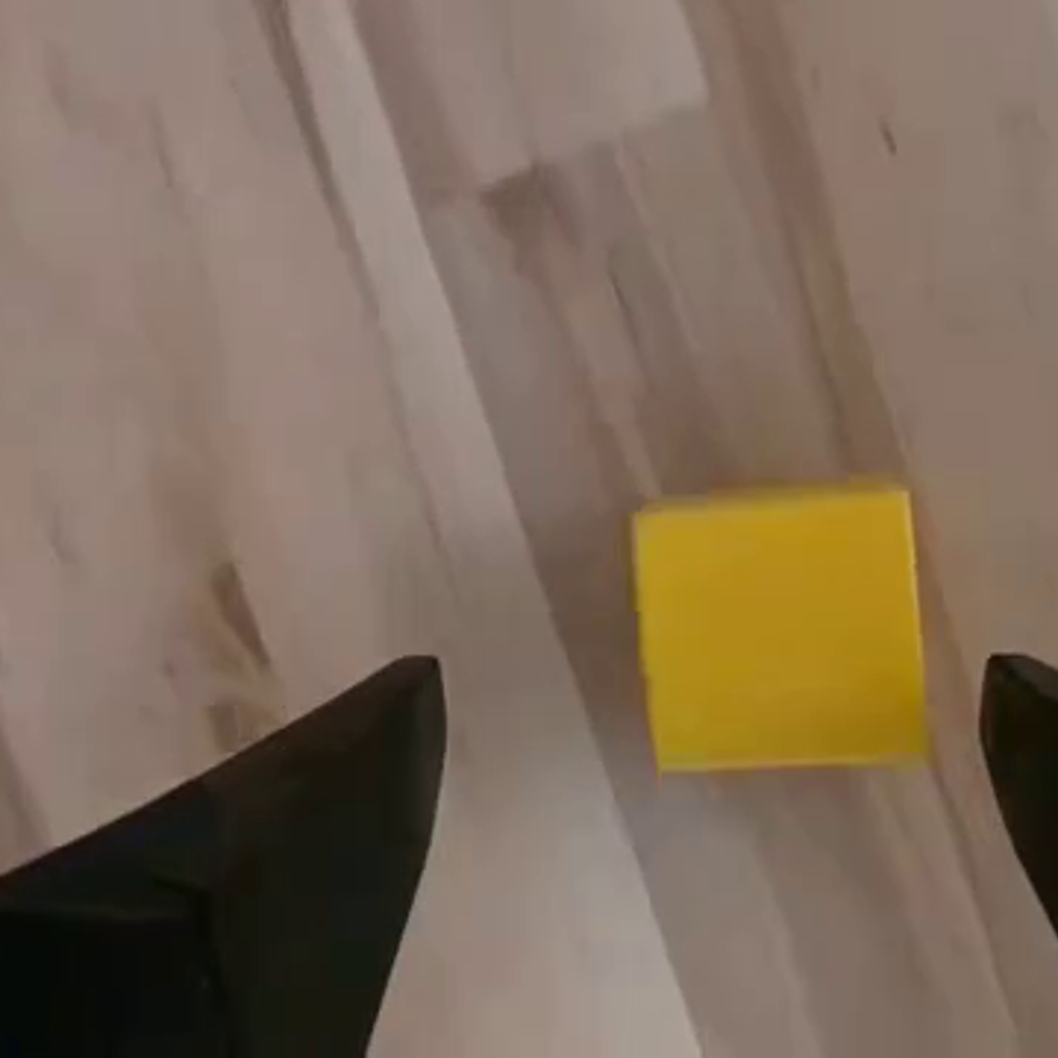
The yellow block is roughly 3.0cm across.
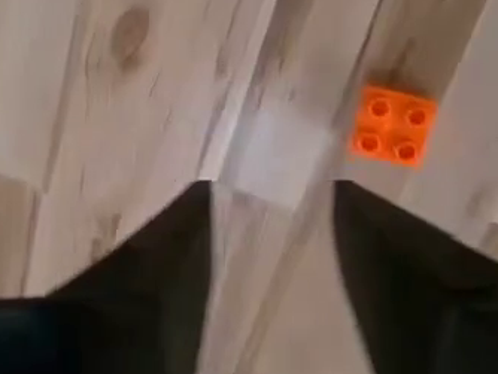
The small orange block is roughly 3.2cm across.
